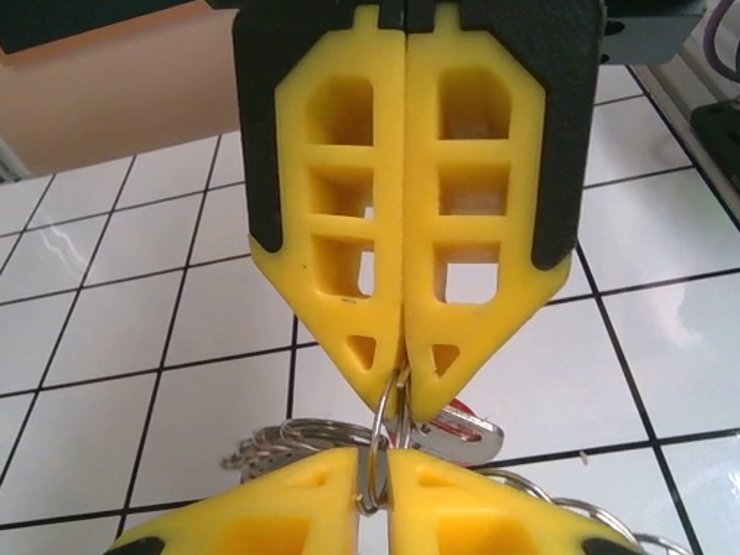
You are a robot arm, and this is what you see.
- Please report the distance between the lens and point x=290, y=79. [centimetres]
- About 8.7 cm
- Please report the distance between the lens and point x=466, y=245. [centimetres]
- About 9.3 cm
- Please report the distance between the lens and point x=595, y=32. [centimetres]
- About 7.8 cm
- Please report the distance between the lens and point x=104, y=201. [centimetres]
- About 57.5 cm
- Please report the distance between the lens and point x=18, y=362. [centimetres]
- About 45.0 cm
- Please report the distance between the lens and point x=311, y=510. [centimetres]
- About 7.2 cm
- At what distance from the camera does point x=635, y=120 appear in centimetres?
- About 46.6 cm
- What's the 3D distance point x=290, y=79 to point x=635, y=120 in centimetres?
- About 45.2 cm
